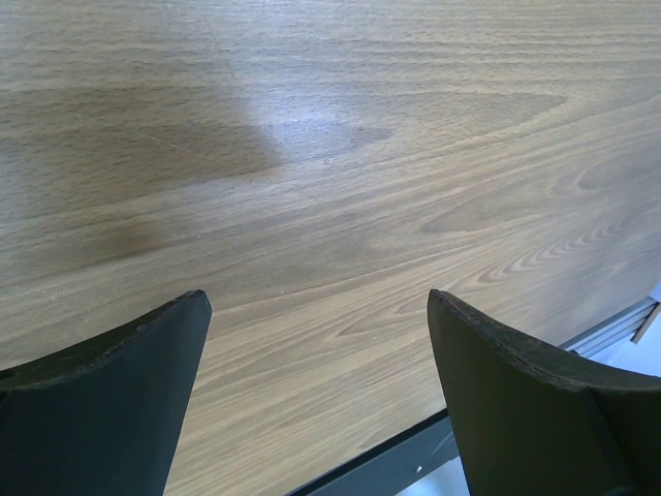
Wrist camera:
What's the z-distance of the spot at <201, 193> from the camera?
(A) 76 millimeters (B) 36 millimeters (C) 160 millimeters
(C) 160 millimeters
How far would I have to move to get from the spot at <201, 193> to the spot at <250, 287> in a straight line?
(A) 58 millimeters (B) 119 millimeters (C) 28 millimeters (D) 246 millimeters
(A) 58 millimeters
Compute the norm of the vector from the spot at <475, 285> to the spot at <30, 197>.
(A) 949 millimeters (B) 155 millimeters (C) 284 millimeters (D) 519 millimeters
(C) 284 millimeters
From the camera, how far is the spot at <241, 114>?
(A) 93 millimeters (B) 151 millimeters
(B) 151 millimeters
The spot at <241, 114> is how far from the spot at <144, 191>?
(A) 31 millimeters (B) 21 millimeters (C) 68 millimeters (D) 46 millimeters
(D) 46 millimeters
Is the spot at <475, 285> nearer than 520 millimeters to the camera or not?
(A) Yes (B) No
(A) Yes
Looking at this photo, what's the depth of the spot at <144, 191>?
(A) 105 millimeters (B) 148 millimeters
(B) 148 millimeters
